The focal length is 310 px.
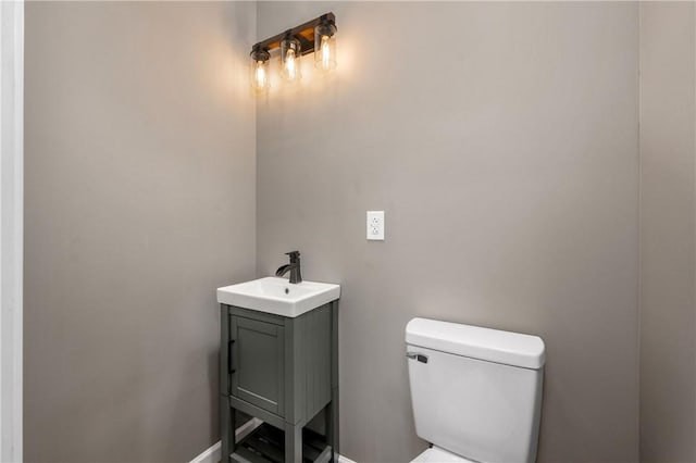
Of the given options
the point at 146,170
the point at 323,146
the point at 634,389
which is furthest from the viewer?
the point at 323,146

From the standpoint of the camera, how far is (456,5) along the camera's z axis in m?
1.10

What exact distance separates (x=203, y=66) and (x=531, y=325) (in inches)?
64.8

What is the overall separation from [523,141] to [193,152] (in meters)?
1.28

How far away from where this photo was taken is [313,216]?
142 centimetres

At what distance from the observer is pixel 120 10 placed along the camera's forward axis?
1.06 m

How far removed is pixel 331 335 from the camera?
133 centimetres

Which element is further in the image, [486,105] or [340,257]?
[340,257]

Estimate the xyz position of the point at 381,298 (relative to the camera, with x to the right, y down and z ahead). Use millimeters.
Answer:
(137, 276, 1263)

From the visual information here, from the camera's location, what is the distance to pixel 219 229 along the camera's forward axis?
1426 millimetres

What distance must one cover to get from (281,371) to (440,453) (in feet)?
1.96

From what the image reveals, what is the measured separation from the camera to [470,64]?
108 centimetres

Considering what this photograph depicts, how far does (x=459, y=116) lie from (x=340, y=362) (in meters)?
1.11

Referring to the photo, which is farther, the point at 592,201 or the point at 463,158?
the point at 463,158

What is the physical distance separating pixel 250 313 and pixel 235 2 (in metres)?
1.47

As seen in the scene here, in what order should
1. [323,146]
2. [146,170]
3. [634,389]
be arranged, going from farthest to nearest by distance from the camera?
[323,146], [146,170], [634,389]

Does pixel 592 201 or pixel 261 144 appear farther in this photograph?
pixel 261 144

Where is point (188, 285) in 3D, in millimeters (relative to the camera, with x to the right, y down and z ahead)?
(-682, 230, 1307)

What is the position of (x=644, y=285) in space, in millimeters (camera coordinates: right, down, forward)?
(823, 149, 848)

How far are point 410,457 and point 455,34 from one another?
1.62 m

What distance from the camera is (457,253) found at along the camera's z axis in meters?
1.11

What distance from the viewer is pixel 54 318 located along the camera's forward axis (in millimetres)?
931

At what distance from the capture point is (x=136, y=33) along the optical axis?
1.11m
